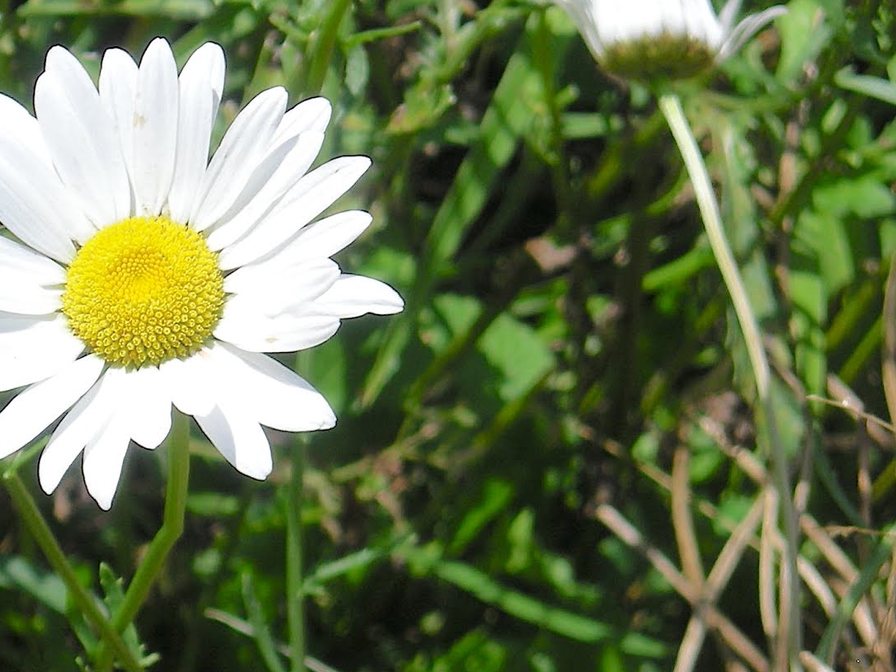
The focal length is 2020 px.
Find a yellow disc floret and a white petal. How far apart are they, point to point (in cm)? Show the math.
Yellow disc floret: at (143, 292), depth ≈ 19.5 cm
White petal: at (82, 138), depth ≈ 20.0 cm
Gap in the image plane ≈ 1.6 cm
Depth gap = 20.0 − 19.5 = 0.5 cm
Distance = √(gap in the image plane² + depth gap²) = √(1.6² + 0.5²) = 1.7 cm
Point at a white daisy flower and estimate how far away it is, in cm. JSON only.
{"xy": [137, 265], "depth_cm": 19.8}
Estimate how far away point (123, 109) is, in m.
0.202
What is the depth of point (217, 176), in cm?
20.2
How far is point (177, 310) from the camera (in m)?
0.193
